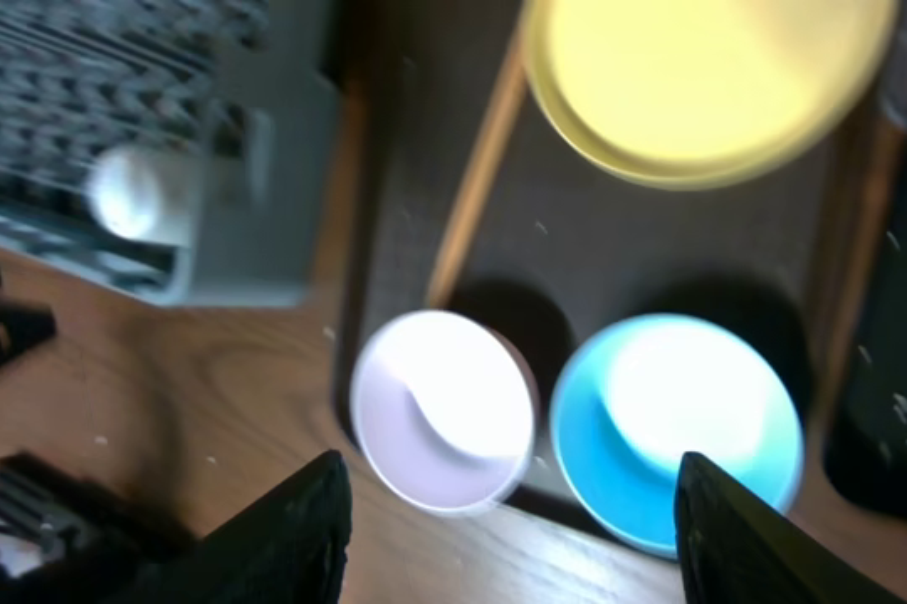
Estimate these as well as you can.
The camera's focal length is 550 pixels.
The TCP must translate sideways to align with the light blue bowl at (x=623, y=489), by 66 mm right.
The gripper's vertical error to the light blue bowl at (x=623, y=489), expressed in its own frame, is 156 mm down.
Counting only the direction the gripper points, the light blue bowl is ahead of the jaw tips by 166 mm.
